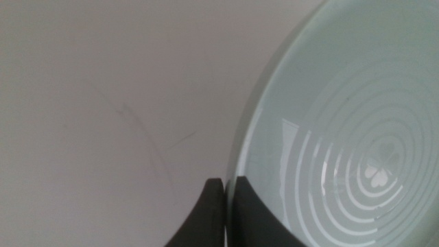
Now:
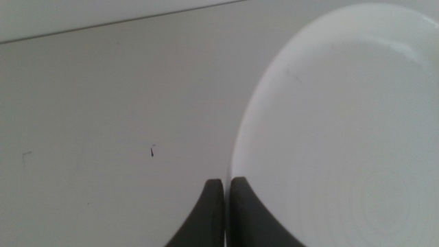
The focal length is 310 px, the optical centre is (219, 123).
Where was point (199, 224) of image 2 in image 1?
on the gripper
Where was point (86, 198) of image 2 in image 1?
out of view
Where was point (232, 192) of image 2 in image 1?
on the gripper
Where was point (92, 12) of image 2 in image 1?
out of view
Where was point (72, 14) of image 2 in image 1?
out of view
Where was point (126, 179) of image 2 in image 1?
out of view
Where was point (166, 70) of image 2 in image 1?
out of view
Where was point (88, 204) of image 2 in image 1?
out of view
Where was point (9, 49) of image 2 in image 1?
out of view
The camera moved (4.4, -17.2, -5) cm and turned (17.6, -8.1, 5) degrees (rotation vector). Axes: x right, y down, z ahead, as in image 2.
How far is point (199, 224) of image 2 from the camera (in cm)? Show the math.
Match in image 1: it moves with the camera, so can't triangulate
Depth by eye ≈ 8.3 cm
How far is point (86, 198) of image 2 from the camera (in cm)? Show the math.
Match in image 1: out of view, so can't triangulate
Depth by eye ≈ 28.0 cm
